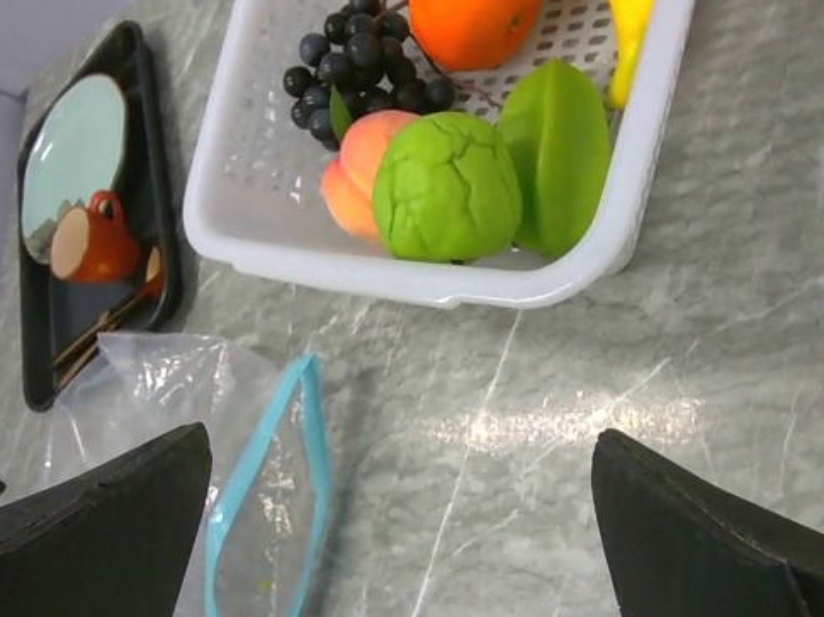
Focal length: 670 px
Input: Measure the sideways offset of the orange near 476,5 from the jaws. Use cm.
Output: 3.2cm right
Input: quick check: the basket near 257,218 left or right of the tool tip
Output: left
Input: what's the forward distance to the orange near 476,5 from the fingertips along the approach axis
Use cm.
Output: 26.6cm
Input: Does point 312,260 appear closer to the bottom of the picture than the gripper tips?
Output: no
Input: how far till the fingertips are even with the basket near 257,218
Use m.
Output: 0.235m
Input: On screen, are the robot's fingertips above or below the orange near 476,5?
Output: below
